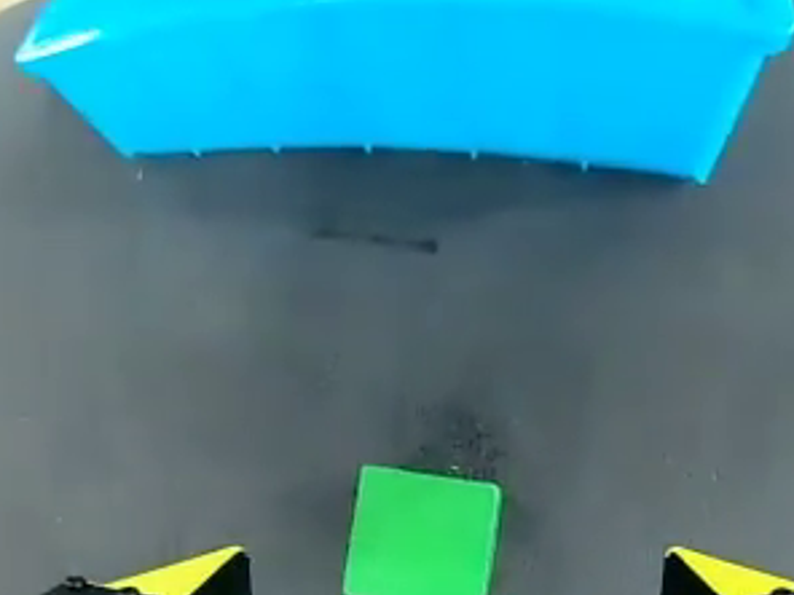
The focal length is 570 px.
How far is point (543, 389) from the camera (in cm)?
14.4
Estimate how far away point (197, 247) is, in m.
0.165
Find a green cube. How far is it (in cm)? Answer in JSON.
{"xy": [419, 553], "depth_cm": 10.8}
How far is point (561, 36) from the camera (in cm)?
11.3
